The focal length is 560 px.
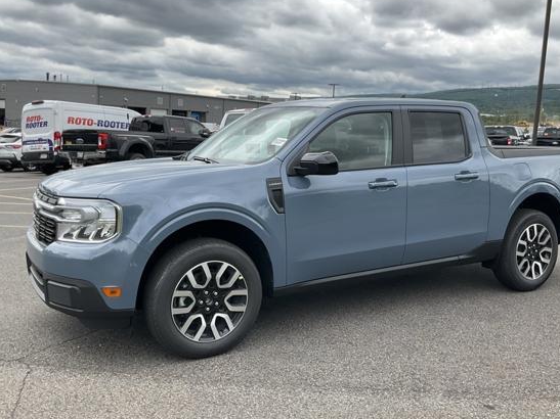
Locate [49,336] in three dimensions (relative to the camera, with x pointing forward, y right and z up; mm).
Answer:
(4152, -1675, -926)

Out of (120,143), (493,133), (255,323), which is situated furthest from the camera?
(493,133)

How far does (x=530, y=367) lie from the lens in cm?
361

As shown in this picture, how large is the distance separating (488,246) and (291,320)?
6.33 ft

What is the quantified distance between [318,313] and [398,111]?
180cm

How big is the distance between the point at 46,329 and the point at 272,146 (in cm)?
219

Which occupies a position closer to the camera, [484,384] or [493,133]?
[484,384]

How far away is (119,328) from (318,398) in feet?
5.78

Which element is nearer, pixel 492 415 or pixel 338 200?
pixel 492 415

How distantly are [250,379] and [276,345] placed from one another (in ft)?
1.84

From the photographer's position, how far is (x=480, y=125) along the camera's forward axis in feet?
16.9

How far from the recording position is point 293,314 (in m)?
4.68

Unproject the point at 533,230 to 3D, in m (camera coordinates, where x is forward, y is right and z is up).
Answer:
(5.26, 2.40, -0.20)

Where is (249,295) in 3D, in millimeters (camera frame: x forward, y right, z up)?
(3859, -209, -590)

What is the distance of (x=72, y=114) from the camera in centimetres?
1902

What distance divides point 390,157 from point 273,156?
103 centimetres

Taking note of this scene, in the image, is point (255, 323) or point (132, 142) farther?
point (132, 142)

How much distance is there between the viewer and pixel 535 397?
10.6 ft

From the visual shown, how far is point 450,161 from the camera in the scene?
4.79 metres

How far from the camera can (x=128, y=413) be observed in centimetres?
306

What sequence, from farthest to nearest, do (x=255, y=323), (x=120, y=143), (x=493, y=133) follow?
(x=493, y=133)
(x=120, y=143)
(x=255, y=323)

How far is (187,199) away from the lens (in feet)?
11.9

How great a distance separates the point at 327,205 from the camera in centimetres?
408
